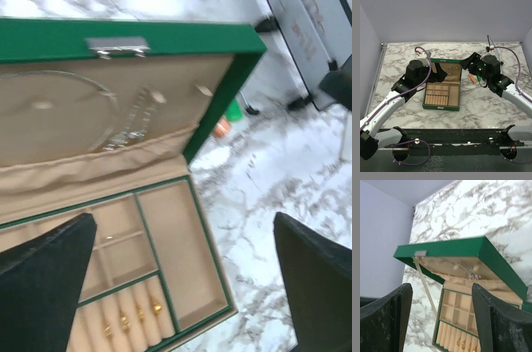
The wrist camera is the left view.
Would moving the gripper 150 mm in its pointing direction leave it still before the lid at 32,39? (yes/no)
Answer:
no
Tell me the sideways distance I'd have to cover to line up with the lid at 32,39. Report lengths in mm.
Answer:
75 left
